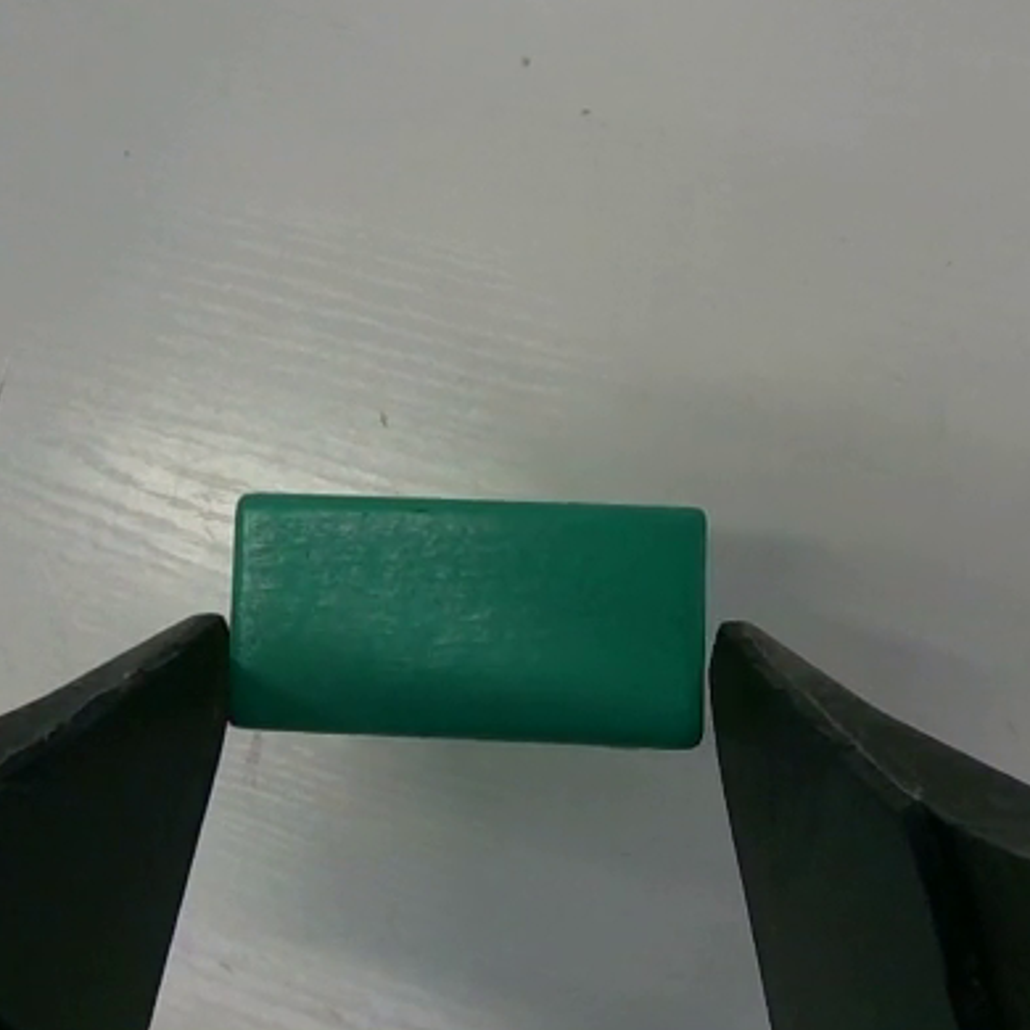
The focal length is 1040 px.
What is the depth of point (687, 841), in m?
0.199
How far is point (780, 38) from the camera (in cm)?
20.4
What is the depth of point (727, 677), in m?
0.138
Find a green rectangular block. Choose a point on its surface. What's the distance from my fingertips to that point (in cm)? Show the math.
Where the fingertips would meet: at (465, 645), depth ≈ 14.9 cm
Green rectangular block: at (471, 621), depth ≈ 12.9 cm
Ahead = object depth - fingertip depth = 12.9 - 14.9 = -2.0 cm
Right of the fingertips ≈ 0.2 cm
Down from the fingertips ≈ -0.6 cm
Straight-line distance = sqrt(ahead^2 + right^2 + down^2) = sqrt((-2.0)^2 + 0.2^2 + (-0.6)^2) = 2.1 cm
